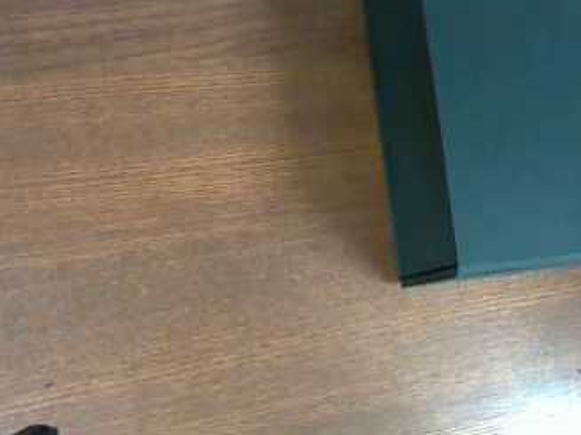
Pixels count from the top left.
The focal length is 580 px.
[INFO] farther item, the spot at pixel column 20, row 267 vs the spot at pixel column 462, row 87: the spot at pixel column 20, row 267
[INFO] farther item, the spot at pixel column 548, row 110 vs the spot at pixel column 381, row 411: the spot at pixel column 381, row 411
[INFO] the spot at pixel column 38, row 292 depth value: 30.1cm
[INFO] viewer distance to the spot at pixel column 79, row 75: 32.0cm
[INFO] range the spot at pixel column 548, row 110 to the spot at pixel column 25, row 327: 27.6cm
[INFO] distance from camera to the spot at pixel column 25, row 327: 29.8cm
